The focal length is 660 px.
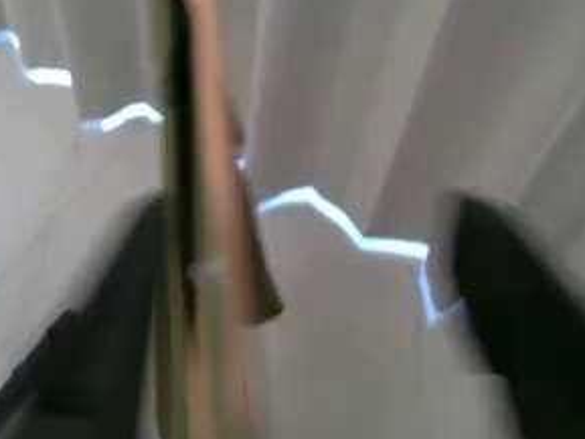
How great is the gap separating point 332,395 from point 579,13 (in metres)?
0.715

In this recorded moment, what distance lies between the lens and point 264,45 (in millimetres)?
1042

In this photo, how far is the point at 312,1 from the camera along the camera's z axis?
36.88 inches

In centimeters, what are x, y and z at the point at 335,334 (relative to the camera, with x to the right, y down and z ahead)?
(7.6, 21.1, 120.5)

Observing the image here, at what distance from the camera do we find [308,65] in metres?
1.040

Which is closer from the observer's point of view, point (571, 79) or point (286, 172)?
point (571, 79)

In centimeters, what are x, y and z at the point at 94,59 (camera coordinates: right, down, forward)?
(-38.9, -31.3, 126.6)

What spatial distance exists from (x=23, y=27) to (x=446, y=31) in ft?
3.062

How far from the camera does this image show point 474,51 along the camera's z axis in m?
0.859

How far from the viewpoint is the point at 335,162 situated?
4.009 feet

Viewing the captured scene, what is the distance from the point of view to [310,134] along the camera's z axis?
1.180m

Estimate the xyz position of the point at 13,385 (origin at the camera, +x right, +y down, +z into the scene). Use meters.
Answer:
(-0.459, 0.273, 1.048)

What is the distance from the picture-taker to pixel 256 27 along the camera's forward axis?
1.052 metres

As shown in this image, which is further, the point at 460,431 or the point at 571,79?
the point at 460,431

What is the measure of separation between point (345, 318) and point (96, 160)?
0.601m

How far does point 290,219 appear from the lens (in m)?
1.318

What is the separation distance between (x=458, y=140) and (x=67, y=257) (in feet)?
2.412

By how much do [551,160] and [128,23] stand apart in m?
0.773

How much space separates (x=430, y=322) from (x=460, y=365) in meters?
0.094

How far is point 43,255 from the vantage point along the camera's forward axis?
1.217 metres
